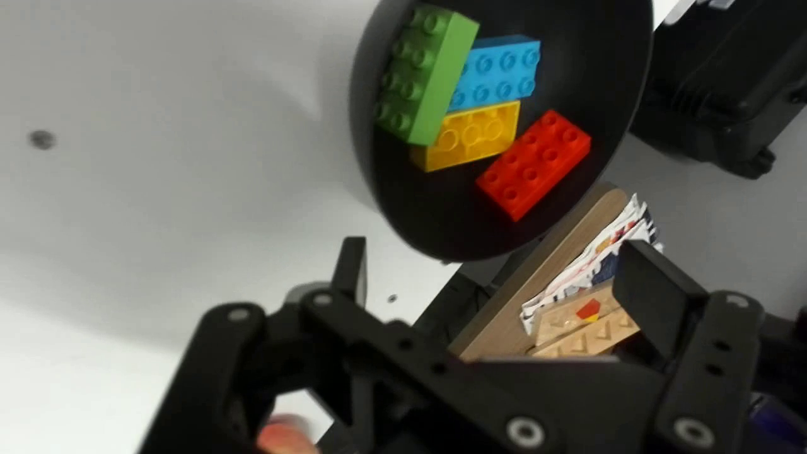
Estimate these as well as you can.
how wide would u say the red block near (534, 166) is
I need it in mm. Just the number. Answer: 36
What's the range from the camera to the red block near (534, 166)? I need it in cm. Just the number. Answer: 27.5
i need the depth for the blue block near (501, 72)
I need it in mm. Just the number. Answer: 249
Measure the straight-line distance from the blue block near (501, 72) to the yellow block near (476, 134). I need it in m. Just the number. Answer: 0.036
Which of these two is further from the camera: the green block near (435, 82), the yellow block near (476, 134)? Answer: yellow block
